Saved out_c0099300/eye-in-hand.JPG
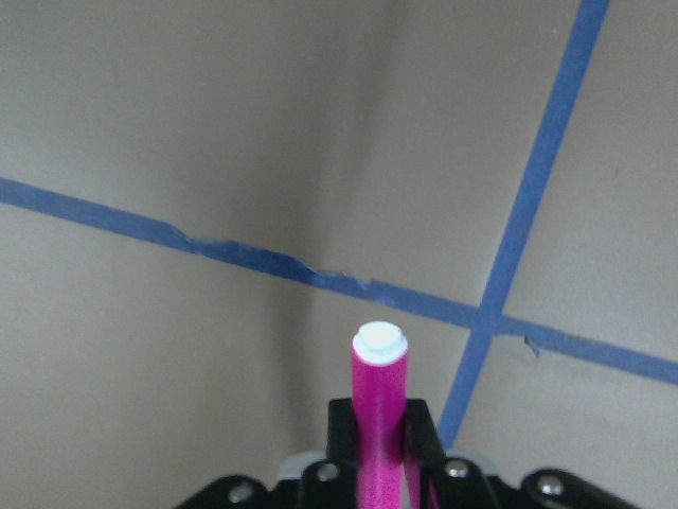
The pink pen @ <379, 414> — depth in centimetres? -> 14.4 centimetres
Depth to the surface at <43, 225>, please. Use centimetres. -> 20.4 centimetres
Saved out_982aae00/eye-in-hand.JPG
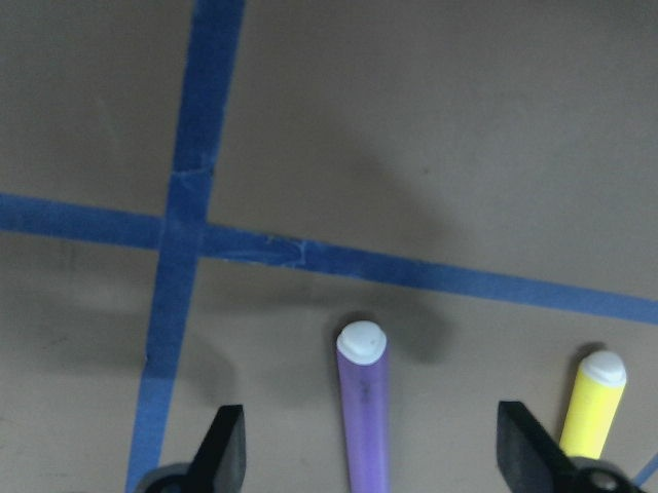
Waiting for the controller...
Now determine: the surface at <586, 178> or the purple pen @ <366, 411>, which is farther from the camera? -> the purple pen @ <366, 411>
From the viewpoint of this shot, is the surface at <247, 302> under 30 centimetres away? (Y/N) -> Y
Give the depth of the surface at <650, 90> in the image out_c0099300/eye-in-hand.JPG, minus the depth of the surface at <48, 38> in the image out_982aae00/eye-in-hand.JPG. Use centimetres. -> 8.0 centimetres
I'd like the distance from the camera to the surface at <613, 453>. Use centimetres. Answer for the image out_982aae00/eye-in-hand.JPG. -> 23.3 centimetres
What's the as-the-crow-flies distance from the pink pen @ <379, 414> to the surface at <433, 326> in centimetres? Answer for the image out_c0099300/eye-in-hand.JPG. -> 7.3 centimetres
